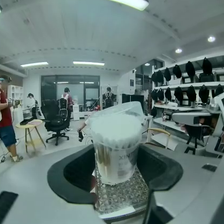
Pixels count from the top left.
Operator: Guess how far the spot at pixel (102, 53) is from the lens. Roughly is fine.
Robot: ~2.7m.
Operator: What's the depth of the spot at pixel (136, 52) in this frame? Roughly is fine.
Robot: ~2.5m.
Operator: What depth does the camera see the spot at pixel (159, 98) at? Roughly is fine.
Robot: ~1.7m.
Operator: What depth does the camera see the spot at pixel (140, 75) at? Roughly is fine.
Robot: ~5.6m.
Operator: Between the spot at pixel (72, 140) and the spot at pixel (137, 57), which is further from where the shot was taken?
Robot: The spot at pixel (137, 57).
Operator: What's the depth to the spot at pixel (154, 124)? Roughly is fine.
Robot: ~2.5m.
